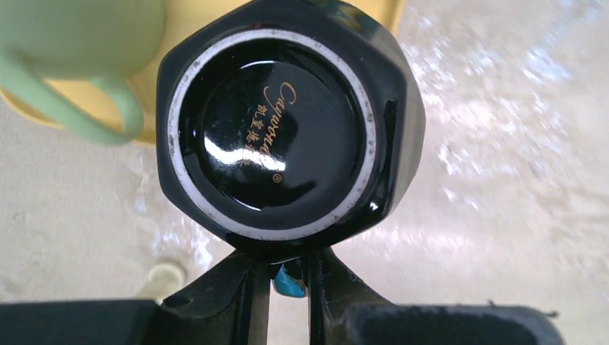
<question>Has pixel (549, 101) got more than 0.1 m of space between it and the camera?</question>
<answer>Yes</answer>
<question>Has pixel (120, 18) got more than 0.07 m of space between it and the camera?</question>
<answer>Yes</answer>
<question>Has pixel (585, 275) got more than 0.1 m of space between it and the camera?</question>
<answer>Yes</answer>
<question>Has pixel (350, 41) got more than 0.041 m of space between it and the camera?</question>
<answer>Yes</answer>
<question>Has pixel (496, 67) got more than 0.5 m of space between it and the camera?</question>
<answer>No</answer>
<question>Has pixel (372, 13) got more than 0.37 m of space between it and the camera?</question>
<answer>No</answer>
